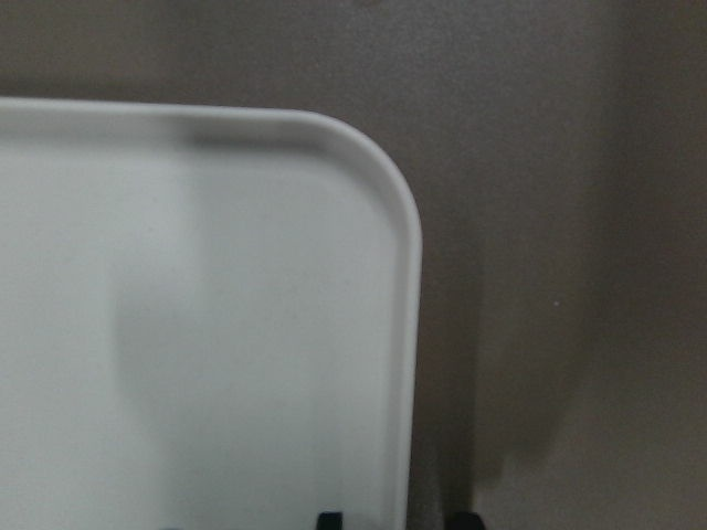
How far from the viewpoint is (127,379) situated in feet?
0.491

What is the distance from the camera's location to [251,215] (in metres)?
0.146

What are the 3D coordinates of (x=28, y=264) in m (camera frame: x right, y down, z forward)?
(-0.095, 0.000, 0.147)

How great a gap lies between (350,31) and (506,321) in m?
0.093

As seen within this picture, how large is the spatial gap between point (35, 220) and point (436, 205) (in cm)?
11.5

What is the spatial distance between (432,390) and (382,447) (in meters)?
0.022

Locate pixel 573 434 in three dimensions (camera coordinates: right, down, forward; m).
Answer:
(0.064, 0.050, 0.150)

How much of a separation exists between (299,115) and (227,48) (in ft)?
0.092

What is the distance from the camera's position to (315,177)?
5.71 inches

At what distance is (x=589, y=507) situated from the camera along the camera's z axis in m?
0.152

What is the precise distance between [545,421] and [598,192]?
6.8cm

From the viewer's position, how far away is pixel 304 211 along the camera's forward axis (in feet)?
0.478

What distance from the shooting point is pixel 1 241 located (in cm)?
14.7

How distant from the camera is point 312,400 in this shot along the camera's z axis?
5.89 inches

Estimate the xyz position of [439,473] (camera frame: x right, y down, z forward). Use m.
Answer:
(0.025, 0.062, 0.152)

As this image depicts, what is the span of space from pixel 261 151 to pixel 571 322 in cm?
10.1

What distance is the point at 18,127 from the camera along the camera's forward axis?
0.472 feet

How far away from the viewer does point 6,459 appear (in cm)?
15.2
